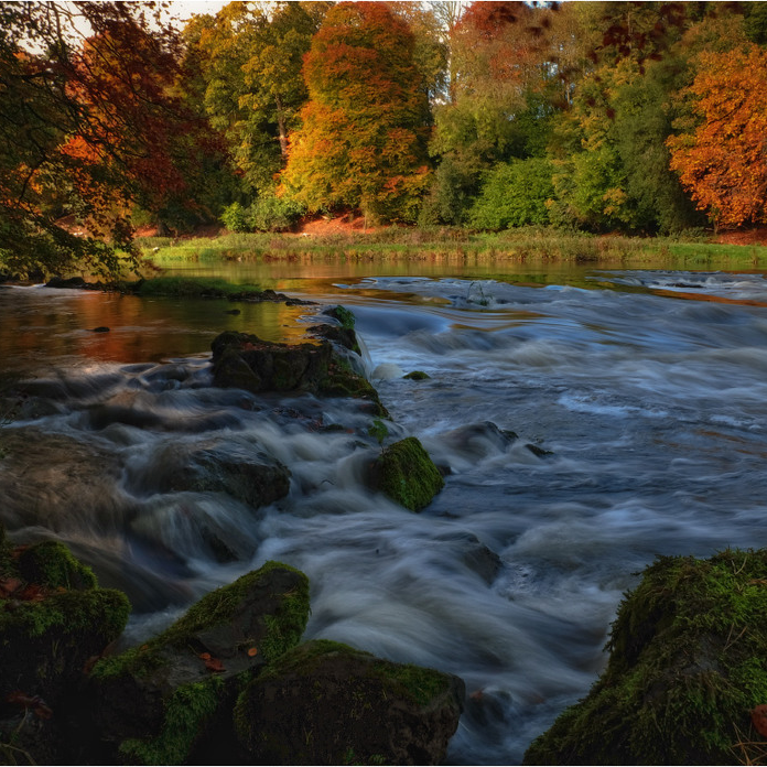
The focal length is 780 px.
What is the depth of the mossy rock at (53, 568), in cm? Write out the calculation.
Edge pixels: (17, 568), (94, 574)
Physical size ~ 32.4 cm
Apparent size = sqrt((94 - 17)**2 + (574 - 568)**2) = 77 px
Depth = focal length * physical size / apparent size = 780 * 32.4 / 77 = 328.2 cm
